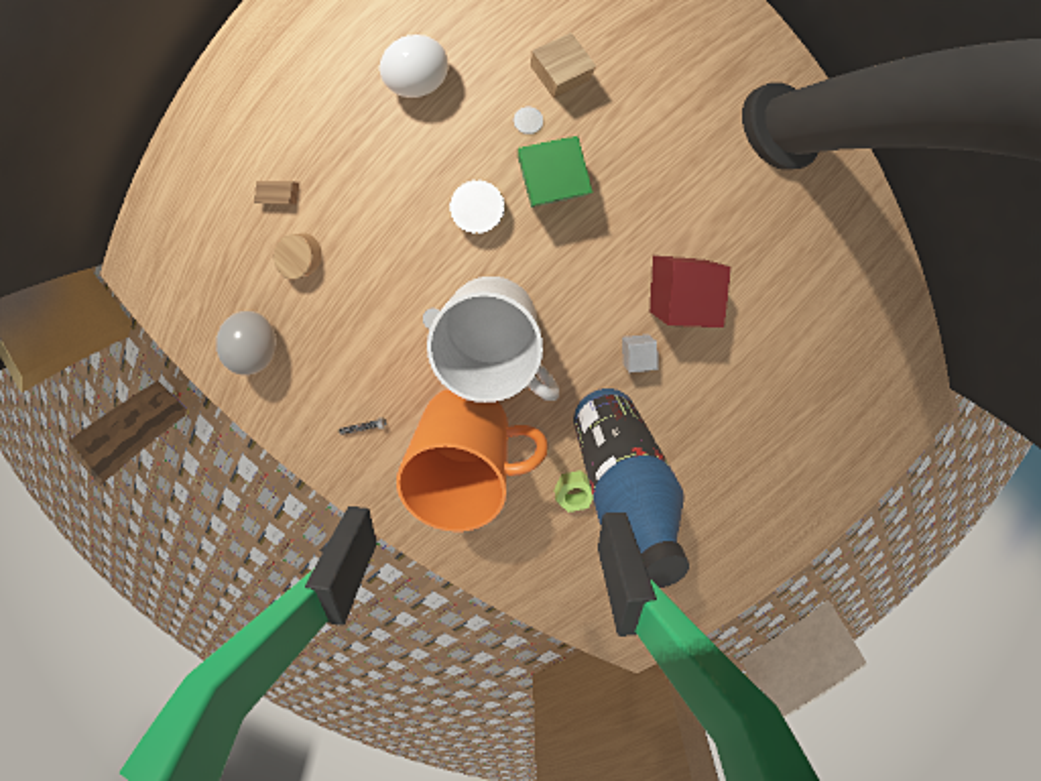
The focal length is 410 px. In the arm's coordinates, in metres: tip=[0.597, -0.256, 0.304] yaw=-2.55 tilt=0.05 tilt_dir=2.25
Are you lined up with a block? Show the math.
Block: pixel (639, 352)
Going straight down, the gripper lands at: (504, 326)
Gap right in the image ≈ 0.121 m
Gap up in the image ≈ -0.016 m
Image right, in the arm's axes = (cos(yaw), sin(yaw)) = (cos(-2.55), sin(-2.55)) = (-0.830, -0.558)
Image up, in the arm's axes = (-sin(yaw), cos(yaw)) = (0.558, -0.830)
Move = gap right * image right + gap up * image up = 0.121 * (-0.830, -0.558) + (-0.016) * (0.558, -0.830) = (-0.109, -0.054) m
Target = tip + move = (0.597, -0.256) + (-0.109, -0.054) = (0.488, -0.310) m
Distance to move = sqrt((-0.109)^2 + (-0.054)^2) = 0.122 m
Lined up (within 0.02 m)? 0.122 >= 0.02, so no
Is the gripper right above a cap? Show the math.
Cap: pixel (476, 206)
Going straight down, the gripper lands at: (504, 326)
Gap right in the image ≈ -0.023 m
Gap up in the image ≈ 0.108 m
Image right, in the arm's axes = (cos(yaw), sin(yaw)) = (cos(-2.55), sin(-2.55)) = (-0.830, -0.558)
Image up, in the arm's axes = (-sin(yaw), cos(yaw)) = (0.558, -0.830)
Move = gap right * image right + gap up * image up = -0.023 * (-0.830, -0.558) + 0.108 * (0.558, -0.830) = (0.079, -0.077) m
Target = tip + move = (0.597, -0.256) + (0.079, -0.077) = (0.676, -0.333) m
Distance to move = sqrt(0.079^2 + (-0.077)^2) = 0.110 m
Lined up (within 0.02 m)? 0.110 >= 0.02, so no
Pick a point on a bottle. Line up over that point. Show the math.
Bottle: pixel (633, 478)
Going straight down, the gripper lands at: (504, 326)
Gap right in the image ≈ 0.089 m
Gap up in the image ≈ -0.066 m
Image right, in the arm's axes = (cos(yaw), sin(yaw)) = (cos(-2.55), sin(-2.55)) = (-0.830, -0.558)
Image up, in the arm's axes = (-sin(yaw), cos(yaw)) = (0.558, -0.830)
Move = gap right * image right + gap up * image up = 0.089 * (-0.830, -0.558) + (-0.066) * (0.558, -0.830) = (-0.111, 0.005) m
Target = tip + move = (0.597, -0.256) + (-0.111, 0.005) = (0.486, -0.251) m
Distance to move = sqrt((-0.111)^2 + 0.005^2) = 0.111 m
Already lined up (within 0.02 m)? 0.111 >= 0.02, so no
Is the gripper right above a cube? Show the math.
Cube: pixel (554, 171)
Going straight down, the gripper lands at: (504, 326)
Gap right in the image ≈ 0.038 m
Gap up in the image ≈ 0.134 m
Image right, in the arm's axes = (cos(yaw), sin(yaw)) = (cos(-2.55), sin(-2.55)) = (-0.830, -0.558)
Image up, in the arm's axes = (-sin(yaw), cos(yaw)) = (0.558, -0.830)
Move = gap right * image right + gap up * image up = 0.038 * (-0.830, -0.558) + 0.134 * (0.558, -0.830) = (0.043, -0.132) m
Target = tip + move = (0.597, -0.256) + (0.043, -0.132) = (0.640, -0.388) m
Distance to move = sqrt(0.043^2 + (-0.132)^2) = 0.139 m
Lined up (within 0.02 m)? 0.139 >= 0.02, so no
